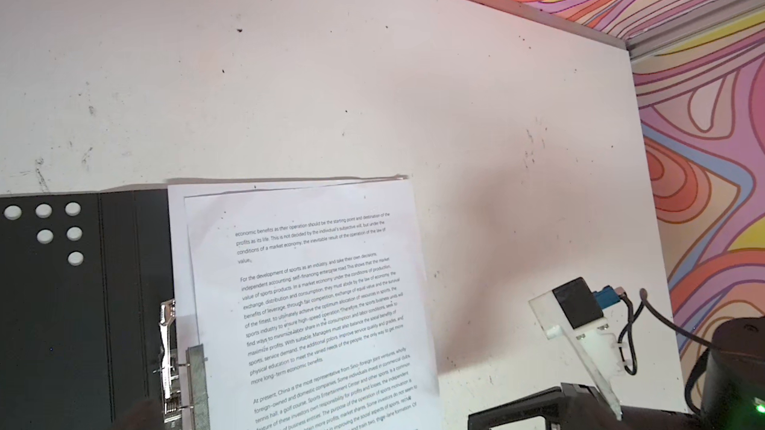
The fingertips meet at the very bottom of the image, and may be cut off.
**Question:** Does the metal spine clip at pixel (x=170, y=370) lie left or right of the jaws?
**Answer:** left

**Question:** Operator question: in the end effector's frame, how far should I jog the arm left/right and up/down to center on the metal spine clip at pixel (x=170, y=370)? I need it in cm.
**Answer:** It's 12.1 cm left and 13.1 cm down.

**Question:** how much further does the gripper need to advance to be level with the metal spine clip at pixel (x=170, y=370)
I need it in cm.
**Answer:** Around 13.2 cm forward.

